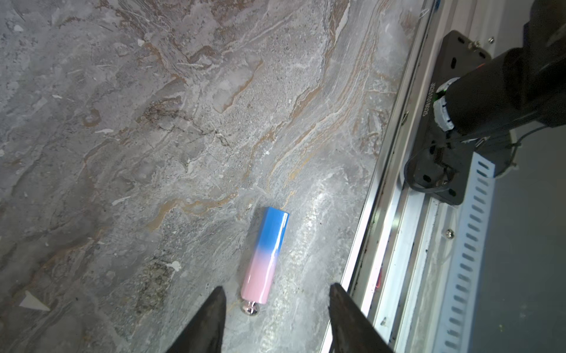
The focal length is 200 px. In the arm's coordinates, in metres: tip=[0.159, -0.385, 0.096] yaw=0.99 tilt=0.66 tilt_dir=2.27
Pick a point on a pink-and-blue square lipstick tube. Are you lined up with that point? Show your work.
Pink-and-blue square lipstick tube: pixel (258, 280)
Going straight down, the gripper lands at: (261, 263)
Error right in the image ≈ -0.003 m
Error up in the image ≈ -0.012 m
Image right, in the arm's axes = (cos(yaw), sin(yaw)) = (cos(0.99), sin(0.99)) = (0.549, 0.836)
Image up, in the arm's axes = (-sin(yaw), cos(yaw)) = (-0.836, 0.549)
Move = error right × image right + error up × image up = -0.003 × (0.549, 0.836) + (-0.012) × (-0.836, 0.549) = (0.008, -0.009) m
Target = tip + move = (0.159, -0.385) + (0.008, -0.009) = (0.167, -0.394) m
Distance to move = √(0.008² + (-0.009)²) = 0.012 m
Lined up (within 0.02 m)? 0.012 < 0.02, so yes
